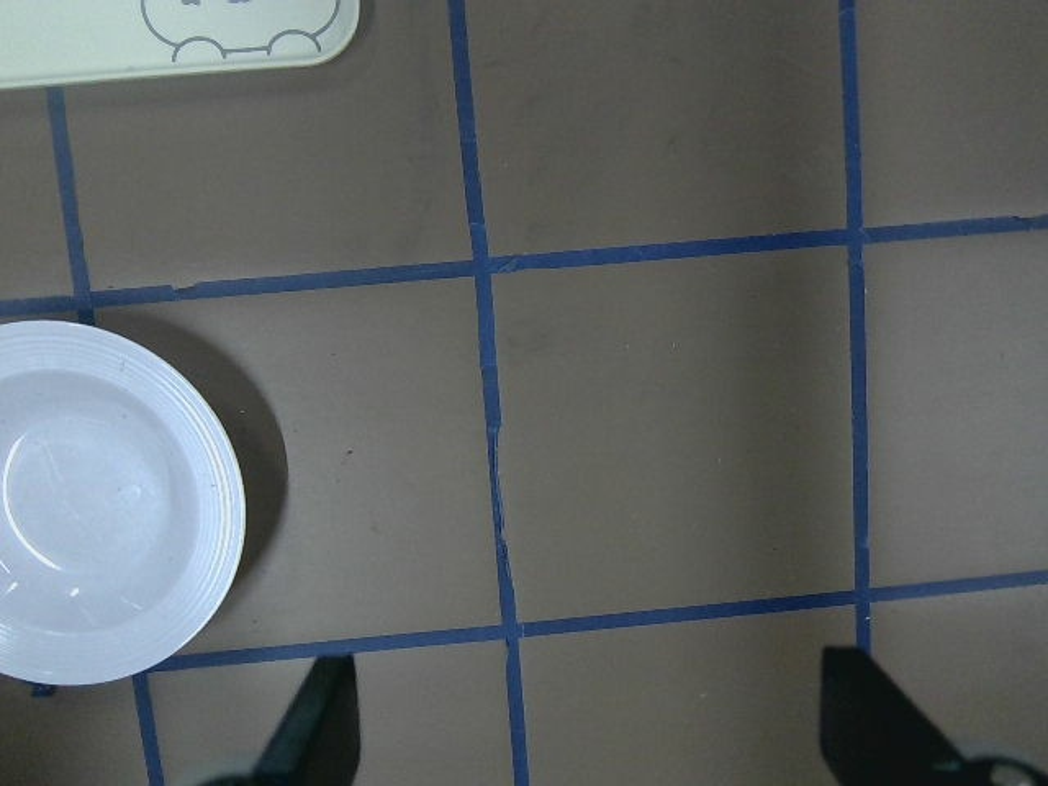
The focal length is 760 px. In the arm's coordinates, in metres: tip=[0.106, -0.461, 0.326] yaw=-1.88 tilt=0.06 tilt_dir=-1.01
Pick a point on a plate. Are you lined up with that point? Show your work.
Plate: at (99, 500)
Going straight down, the gripper lands at: (526, 451)
Offset right in the image ≈ -0.269 m
Offset up in the image ≈ -0.023 m
Image right, in the arm's axes = (cos(yaw), sin(yaw)) = (cos(-1.88), sin(-1.88)) = (-0.304, -0.953)
Image up, in the arm's axes = (-sin(yaw), cos(yaw)) = (0.953, -0.304)
Move = offset right × image right + offset up × image up = -0.269 × (-0.304, -0.953) + (-0.023) × (0.953, -0.304) = (0.060, 0.263) m
Target = tip + move = (0.106, -0.461) + (0.060, 0.263) = (0.166, -0.198) m
Distance to move = √(0.060² + 0.263²) = 0.270 m
Lined up (within 0.02 m)? 0.270 ≥ 0.02, so no
